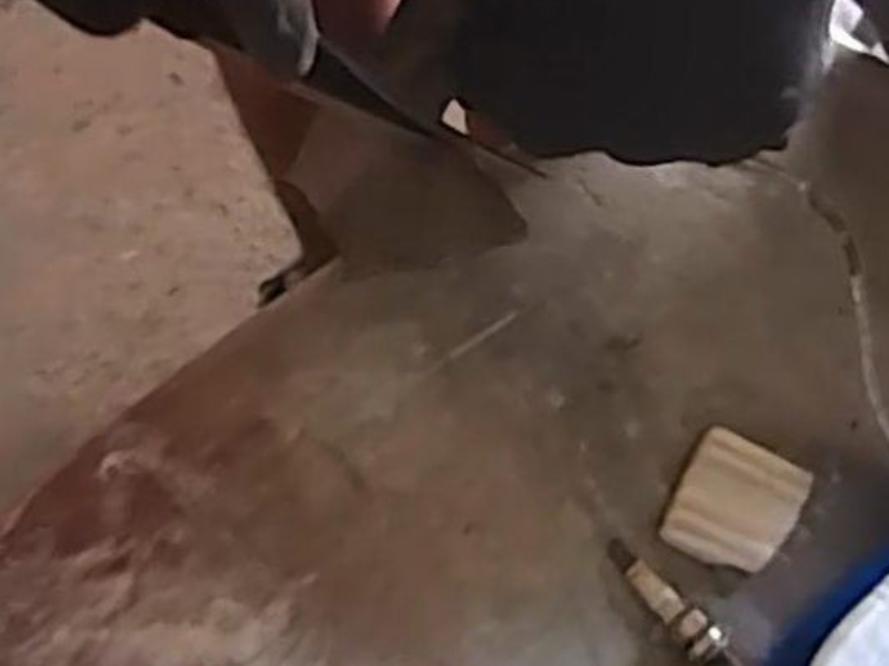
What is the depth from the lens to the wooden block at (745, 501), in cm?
47.8
